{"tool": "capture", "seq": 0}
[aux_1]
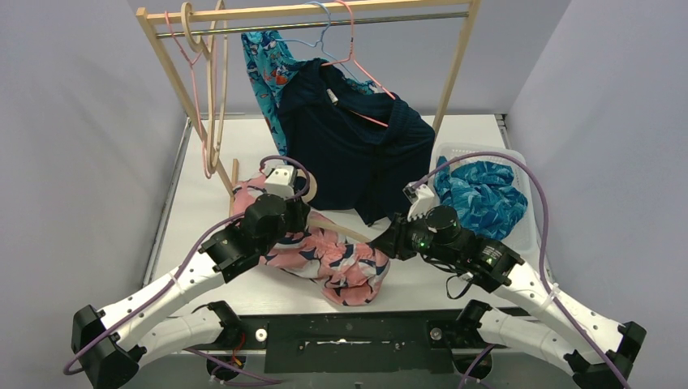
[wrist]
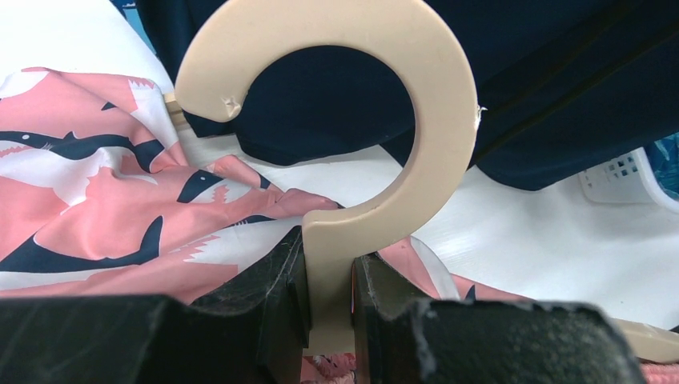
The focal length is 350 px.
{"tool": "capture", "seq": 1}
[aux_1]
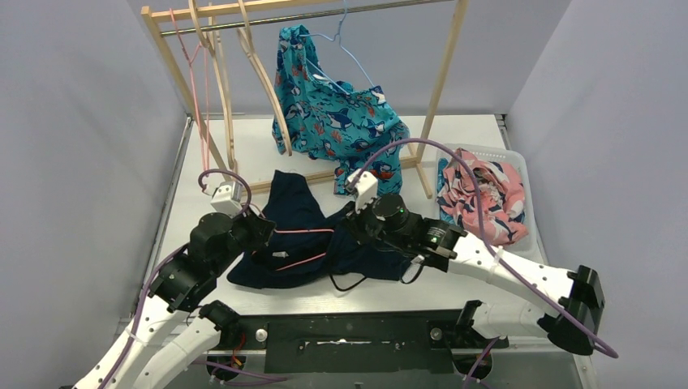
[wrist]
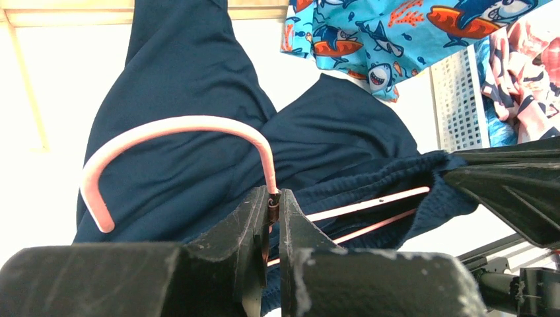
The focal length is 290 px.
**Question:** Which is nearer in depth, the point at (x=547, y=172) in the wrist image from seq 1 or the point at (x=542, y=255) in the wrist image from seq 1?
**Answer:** Looks like the point at (x=547, y=172) in the wrist image from seq 1.

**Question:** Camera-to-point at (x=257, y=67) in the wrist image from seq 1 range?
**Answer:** Its depth is about 40.3 cm.

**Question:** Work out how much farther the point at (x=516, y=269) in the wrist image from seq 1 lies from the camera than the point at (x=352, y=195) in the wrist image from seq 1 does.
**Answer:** 36.7 cm, approximately.

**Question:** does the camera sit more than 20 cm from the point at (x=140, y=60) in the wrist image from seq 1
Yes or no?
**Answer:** yes

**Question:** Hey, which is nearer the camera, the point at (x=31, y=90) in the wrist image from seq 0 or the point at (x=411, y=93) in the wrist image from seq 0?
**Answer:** That's the point at (x=411, y=93) in the wrist image from seq 0.

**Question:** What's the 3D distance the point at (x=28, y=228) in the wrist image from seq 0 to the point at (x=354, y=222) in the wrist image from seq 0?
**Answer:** Looks like 25.6 cm.

